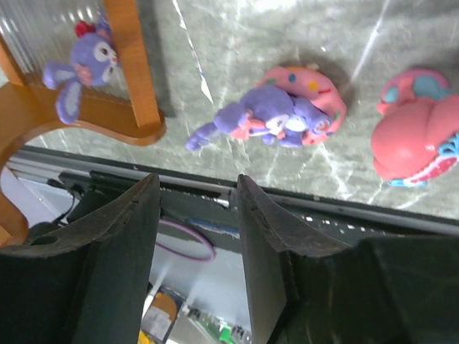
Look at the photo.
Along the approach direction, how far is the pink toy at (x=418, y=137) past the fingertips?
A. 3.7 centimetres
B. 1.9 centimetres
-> B
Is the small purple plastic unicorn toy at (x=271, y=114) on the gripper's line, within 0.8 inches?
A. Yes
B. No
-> B
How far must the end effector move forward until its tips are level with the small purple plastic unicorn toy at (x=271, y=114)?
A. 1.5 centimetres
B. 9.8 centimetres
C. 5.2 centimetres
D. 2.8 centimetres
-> C
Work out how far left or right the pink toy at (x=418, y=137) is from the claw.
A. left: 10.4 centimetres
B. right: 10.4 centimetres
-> B
